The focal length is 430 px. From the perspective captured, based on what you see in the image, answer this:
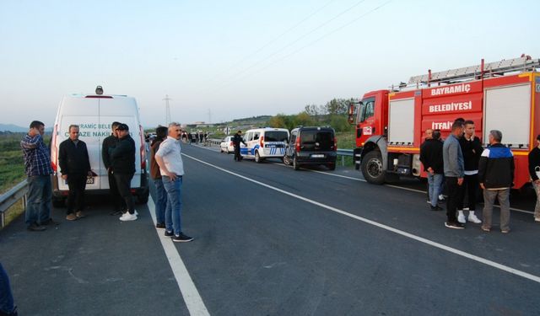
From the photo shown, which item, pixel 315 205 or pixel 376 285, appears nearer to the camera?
pixel 376 285

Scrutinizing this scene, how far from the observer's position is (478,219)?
8.09 metres

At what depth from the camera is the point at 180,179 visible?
675 centimetres

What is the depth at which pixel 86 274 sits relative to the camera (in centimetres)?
515

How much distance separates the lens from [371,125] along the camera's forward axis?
549 inches

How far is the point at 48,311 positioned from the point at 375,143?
439 inches

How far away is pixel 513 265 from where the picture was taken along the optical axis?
5.37m

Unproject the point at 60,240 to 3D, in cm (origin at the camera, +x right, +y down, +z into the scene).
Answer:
(-330, 130, 677)

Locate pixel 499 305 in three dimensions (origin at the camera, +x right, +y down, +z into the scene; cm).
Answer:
(223, 143, 416)

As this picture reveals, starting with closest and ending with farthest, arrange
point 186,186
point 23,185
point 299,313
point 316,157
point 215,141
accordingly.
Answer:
point 299,313 < point 23,185 < point 186,186 < point 316,157 < point 215,141

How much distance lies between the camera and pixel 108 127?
9.18 m

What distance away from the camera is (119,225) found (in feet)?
25.6

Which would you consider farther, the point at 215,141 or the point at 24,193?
the point at 215,141

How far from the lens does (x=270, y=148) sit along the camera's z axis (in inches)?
908

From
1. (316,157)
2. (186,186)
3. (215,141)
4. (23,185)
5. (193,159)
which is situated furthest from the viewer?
(215,141)

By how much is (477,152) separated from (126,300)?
6.69 metres

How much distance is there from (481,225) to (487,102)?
3.37m

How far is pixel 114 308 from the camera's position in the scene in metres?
4.14

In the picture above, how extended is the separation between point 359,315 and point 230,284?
1494 millimetres

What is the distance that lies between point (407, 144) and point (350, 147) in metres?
23.5

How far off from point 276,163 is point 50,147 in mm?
15116

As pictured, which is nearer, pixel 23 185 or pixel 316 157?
pixel 23 185

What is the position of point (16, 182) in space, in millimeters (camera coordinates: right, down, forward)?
(-11195, 1080, 18953)
